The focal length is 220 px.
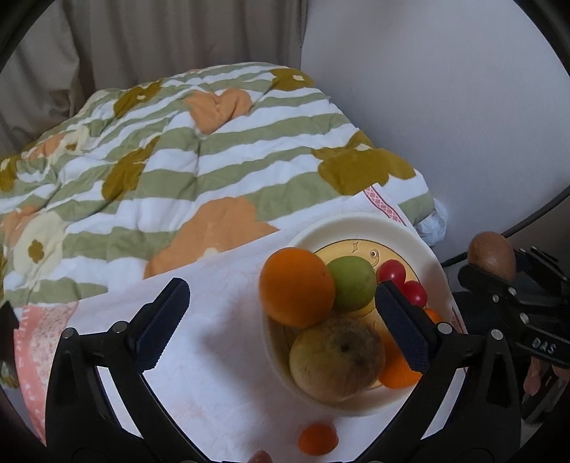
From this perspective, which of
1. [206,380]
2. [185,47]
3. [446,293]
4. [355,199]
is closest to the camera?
[206,380]

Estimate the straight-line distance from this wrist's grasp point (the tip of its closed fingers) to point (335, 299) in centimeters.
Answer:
6.0

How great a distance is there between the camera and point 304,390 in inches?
4.62

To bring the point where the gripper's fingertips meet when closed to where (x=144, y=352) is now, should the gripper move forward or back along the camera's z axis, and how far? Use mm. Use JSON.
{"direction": "back", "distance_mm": 75}

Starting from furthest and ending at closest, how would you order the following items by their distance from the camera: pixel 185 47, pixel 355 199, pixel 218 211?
1. pixel 185 47
2. pixel 218 211
3. pixel 355 199

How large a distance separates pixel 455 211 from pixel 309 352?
0.678 m

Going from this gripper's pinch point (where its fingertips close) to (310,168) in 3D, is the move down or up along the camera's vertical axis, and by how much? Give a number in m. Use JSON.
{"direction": "up", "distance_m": 0.138}

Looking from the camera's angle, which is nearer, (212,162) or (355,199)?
(355,199)

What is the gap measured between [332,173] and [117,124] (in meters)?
0.743

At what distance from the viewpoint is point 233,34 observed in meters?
0.804

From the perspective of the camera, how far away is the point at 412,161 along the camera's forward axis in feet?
2.121

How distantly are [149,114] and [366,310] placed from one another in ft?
2.663

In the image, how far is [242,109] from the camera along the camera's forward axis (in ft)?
2.030

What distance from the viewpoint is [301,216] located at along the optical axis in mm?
398

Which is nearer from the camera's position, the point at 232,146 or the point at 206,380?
the point at 206,380

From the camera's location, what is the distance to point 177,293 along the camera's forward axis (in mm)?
91

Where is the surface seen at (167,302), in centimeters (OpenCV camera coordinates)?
(-5.0, 3.6, 8.0)

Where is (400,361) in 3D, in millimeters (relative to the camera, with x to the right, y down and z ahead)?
(93, 116, 129)

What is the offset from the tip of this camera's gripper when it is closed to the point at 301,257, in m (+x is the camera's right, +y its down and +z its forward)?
(0.012, -0.009, 0.011)

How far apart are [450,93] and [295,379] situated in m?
0.704

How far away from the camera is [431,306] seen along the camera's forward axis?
0.188 meters

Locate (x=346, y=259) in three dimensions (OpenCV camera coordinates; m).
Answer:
(0.053, 0.035, 0.177)

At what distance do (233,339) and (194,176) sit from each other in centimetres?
41.1

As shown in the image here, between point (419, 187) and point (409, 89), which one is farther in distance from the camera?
point (409, 89)

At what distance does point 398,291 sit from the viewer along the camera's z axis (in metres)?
0.090

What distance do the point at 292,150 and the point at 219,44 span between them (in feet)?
2.800

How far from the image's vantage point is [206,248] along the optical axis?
35.8cm
